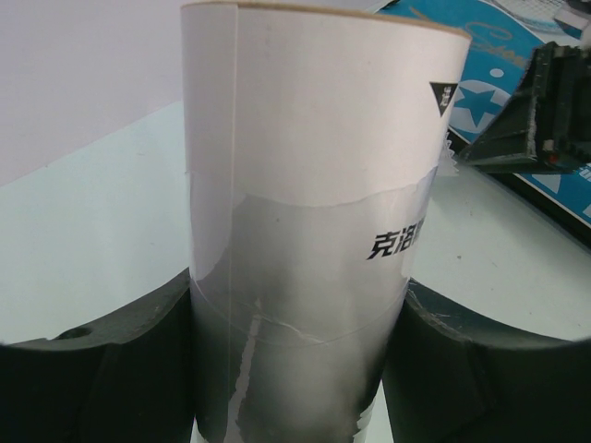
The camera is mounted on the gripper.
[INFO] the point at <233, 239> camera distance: 0.078 meters
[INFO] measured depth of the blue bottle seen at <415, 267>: Not in the image
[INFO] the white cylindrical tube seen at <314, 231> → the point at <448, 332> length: 0.040 meters
